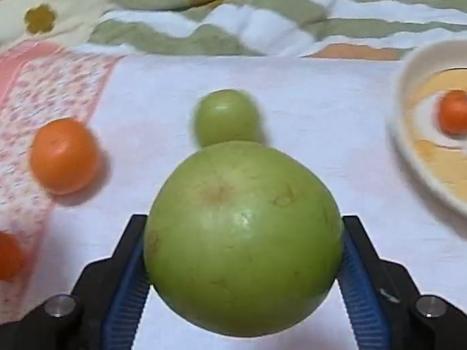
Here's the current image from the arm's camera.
Q1. The smaller orange @ (65, 156) is the goal; which way does the green fruit @ (241, 239) move relative to the camera: farther or closer?
A1. farther

Q2. Quick check: is the green fruit @ (241, 239) less than 0.03 meters wide? (Y/N)
A2. N.

Q3. Moving the smaller orange @ (65, 156) horizontally to reach the green fruit @ (241, 239): right or left?
A3. right

